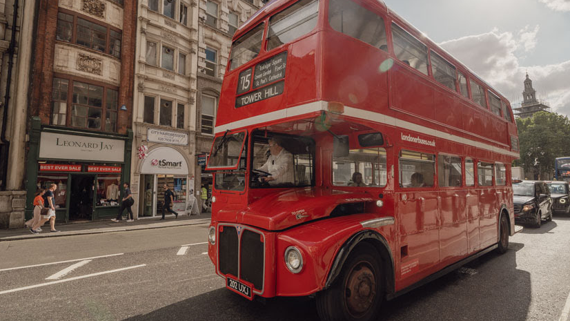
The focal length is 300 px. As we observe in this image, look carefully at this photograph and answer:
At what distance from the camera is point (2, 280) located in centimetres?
538

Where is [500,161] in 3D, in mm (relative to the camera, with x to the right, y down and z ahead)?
(5526, 13, 7667)

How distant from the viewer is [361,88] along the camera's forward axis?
150 inches

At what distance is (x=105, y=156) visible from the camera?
15541 mm

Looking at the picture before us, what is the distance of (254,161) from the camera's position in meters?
4.08

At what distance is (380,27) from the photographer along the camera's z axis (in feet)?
14.1

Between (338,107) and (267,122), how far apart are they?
3.16 ft

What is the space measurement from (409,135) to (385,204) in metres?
1.15

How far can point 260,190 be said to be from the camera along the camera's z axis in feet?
13.3

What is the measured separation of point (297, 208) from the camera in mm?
3485

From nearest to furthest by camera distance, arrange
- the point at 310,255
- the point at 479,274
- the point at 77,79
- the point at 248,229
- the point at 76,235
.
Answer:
the point at 310,255
the point at 248,229
the point at 479,274
the point at 76,235
the point at 77,79

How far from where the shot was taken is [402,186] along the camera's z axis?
4.28m

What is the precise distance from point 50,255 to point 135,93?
37.1ft

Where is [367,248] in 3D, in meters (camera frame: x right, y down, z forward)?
(1.00, 1.06, 3.66)

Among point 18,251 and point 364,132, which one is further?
point 18,251

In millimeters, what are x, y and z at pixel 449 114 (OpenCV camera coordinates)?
(3037, -842, 5518)

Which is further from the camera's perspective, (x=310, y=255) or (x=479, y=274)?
(x=479, y=274)

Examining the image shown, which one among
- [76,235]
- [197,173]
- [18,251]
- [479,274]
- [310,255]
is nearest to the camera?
[310,255]

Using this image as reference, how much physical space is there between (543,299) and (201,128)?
1878cm

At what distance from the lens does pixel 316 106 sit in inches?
132

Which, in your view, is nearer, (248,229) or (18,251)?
(248,229)

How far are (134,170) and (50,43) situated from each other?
274 inches

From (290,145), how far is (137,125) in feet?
49.2
